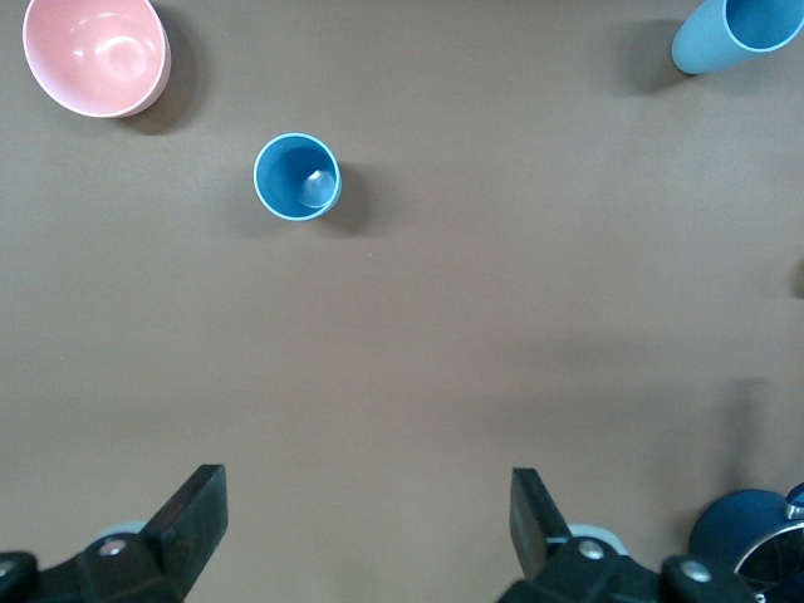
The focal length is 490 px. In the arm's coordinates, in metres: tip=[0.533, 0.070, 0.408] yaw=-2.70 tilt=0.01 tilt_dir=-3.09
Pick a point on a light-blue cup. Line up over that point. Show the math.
Light-blue cup: at (297, 172)
Spot straight below the gripper: (389, 312)
Gap right in the picture: about -0.099 m
Gap up in the picture: about 0.158 m
Picture right, in the arm's axes = (cos(yaw), sin(yaw)) = (cos(-2.70), sin(-2.70)) = (-0.904, -0.427)
Picture up, in the arm's axes = (-sin(yaw), cos(yaw)) = (0.427, -0.904)
Move = gap right * picture right + gap up * picture up = -0.099 * (-0.904, -0.427) + 0.158 * (0.427, -0.904) = (0.157, -0.101) m
Target = tip + move = (0.533, 0.070) + (0.157, -0.101) = (0.690, -0.031) m
Length of the move = sqrt(0.157^2 + (-0.101)^2) = 0.187 m
Lined up to begin with (within 0.02 m)? 0.187 >= 0.02, so no
